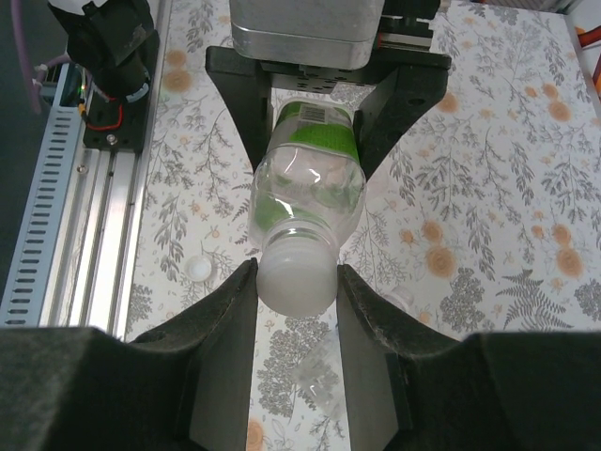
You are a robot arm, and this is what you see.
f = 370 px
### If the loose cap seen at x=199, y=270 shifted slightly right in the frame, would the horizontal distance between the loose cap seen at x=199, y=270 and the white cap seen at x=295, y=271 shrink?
Yes.

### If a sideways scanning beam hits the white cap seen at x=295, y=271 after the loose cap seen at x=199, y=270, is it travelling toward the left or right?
Right.

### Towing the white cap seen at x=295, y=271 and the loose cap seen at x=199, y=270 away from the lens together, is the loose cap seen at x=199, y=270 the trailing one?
No.

